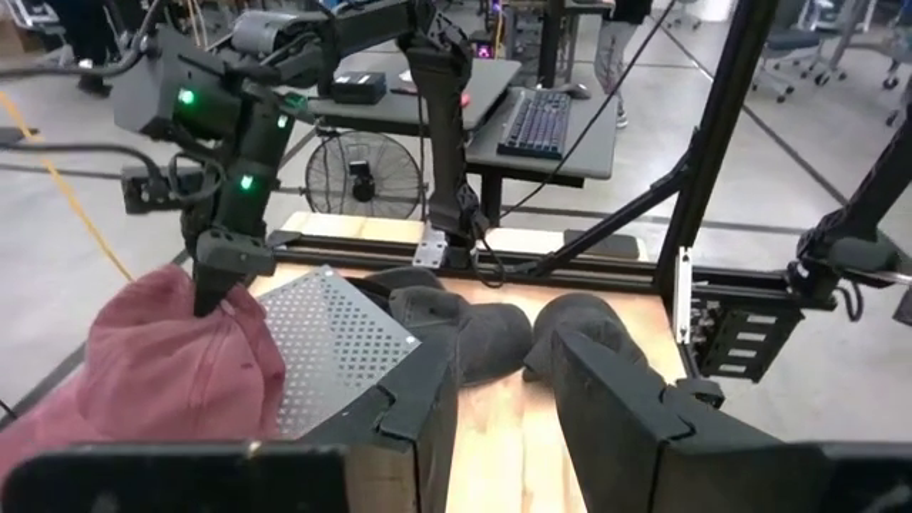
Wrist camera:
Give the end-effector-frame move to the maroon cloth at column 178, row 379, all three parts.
Left: 0.244 metres / down: 0.166 metres / forward: 0.226 metres
